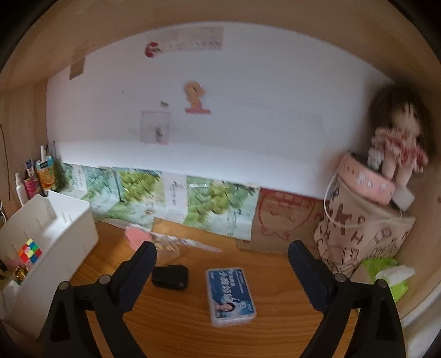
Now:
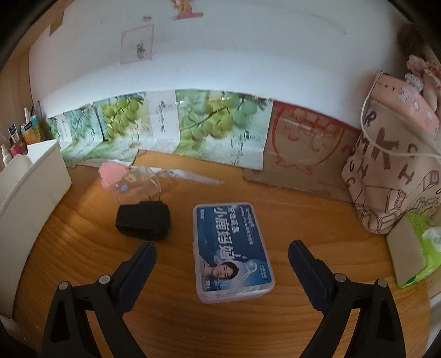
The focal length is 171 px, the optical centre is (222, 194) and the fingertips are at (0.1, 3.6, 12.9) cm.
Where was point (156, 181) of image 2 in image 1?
[176, 249]
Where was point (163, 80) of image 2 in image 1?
[177, 164]
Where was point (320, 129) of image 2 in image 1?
[296, 204]
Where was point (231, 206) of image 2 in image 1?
[229, 270]
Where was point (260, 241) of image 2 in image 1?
[247, 291]
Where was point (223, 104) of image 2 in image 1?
[222, 190]
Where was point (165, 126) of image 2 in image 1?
[176, 201]
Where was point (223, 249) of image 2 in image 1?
[226, 295]
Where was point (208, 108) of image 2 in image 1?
[211, 192]
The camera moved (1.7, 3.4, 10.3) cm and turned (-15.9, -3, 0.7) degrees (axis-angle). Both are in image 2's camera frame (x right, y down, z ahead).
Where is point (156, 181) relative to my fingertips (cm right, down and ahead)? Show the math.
Same point in image 1: (176, 249)
Lens distortion: small
Without the rotation = (176, 249) rotated by (15.9, 3, -0.7) degrees = (188, 200)
Shift in x = 188 - 156 = 32 px
Pixels from centre = 188 - 222 = -34 px
Depth = (focal length * move right - pixels from centre * move ahead) / shift = (171 * 1.7 - (-34) * 10.3) / 32 = (290.7 - (-350.2)) / 32 = 640.9 / 32 = 20.0 cm
Right of the camera: about -8.3 cm
Down from the camera: about -1.6 cm
Offset = (right, down, depth) - fingertips = (-8.3, -1.6, 20.0) - (0.1, 3.6, 12.9) = (-8.4, -5.2, 7.1) cm
Between the fingers? no
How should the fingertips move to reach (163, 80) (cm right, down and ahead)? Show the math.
Same point in image 1: (177, 164)
Lens distortion: too large to triangulate
Estimated depth: about 22.5 cm
Right of the camera: about -9.9 cm
Down from the camera: about -19.0 cm
Offset = (right, down, depth) - fingertips = (-9.9, -19.0, 22.5) - (0.1, 3.6, 12.9) = (-10.0, -22.6, 9.6) cm
Between the fingers? no
